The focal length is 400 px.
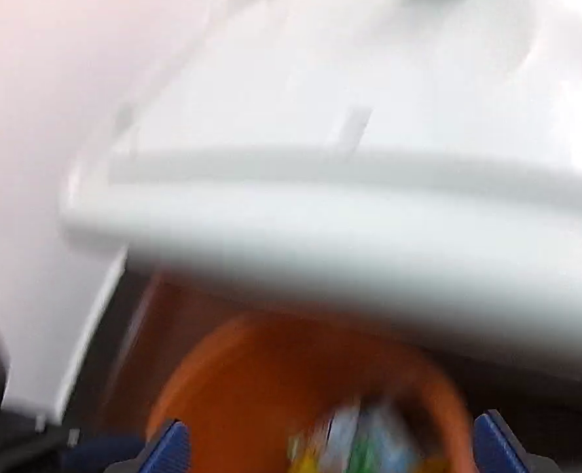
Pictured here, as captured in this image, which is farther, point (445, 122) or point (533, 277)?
point (445, 122)

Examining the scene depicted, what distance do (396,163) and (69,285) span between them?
2.192 ft

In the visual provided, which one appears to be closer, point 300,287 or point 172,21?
point 300,287

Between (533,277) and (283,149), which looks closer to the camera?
(533,277)

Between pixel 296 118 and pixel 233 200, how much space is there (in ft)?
0.24

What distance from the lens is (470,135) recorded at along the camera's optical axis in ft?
0.60

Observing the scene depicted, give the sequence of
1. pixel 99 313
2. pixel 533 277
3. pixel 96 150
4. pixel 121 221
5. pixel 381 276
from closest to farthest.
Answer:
pixel 533 277 < pixel 381 276 < pixel 121 221 < pixel 96 150 < pixel 99 313

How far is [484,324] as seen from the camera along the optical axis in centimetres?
12.7

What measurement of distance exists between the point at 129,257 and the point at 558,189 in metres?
0.25

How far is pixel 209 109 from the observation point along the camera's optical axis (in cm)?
32.4

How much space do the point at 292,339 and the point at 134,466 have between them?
23.3 centimetres

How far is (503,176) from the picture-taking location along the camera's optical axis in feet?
0.53

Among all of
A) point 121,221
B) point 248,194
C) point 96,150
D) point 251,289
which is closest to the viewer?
point 251,289

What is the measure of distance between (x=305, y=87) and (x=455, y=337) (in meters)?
0.21

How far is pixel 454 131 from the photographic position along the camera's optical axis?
19.0 centimetres

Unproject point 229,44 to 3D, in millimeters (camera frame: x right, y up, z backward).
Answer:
(-73, 220, -416)

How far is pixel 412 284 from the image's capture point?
14.7cm

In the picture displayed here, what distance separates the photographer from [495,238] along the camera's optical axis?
0.14 m

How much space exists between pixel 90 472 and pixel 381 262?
20.0 cm

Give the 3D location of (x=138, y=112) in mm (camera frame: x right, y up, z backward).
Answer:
(-170, 144, -412)

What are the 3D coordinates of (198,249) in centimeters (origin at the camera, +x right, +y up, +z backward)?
(-5.0, -0.6, -21.4)

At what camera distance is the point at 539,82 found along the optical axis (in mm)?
189

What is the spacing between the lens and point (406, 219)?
168 mm
